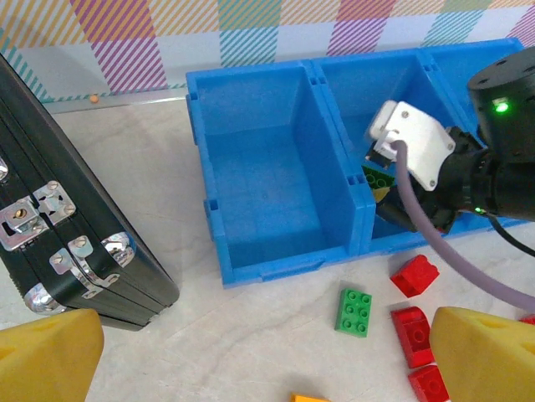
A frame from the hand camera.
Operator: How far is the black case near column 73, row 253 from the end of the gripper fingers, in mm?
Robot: Around 142mm, I'd say.
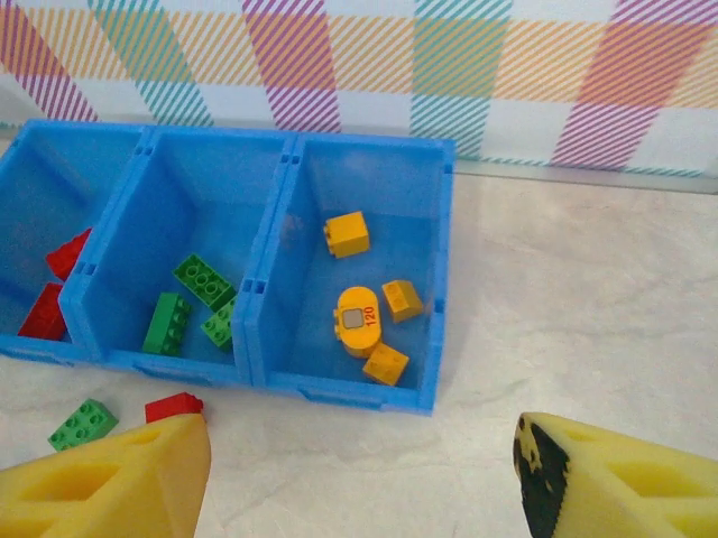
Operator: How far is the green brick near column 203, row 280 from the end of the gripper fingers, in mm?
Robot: Around 412mm, I'd say.
